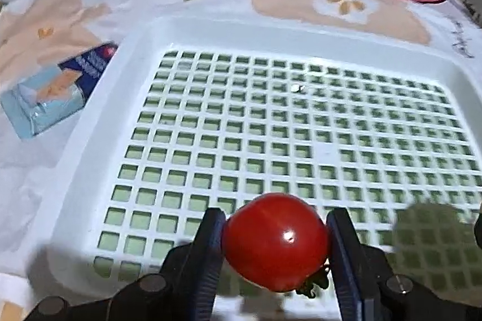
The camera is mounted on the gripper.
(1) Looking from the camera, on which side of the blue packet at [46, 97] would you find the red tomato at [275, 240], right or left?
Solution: right
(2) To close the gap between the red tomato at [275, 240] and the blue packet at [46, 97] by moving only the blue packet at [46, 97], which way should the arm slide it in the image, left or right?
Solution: right
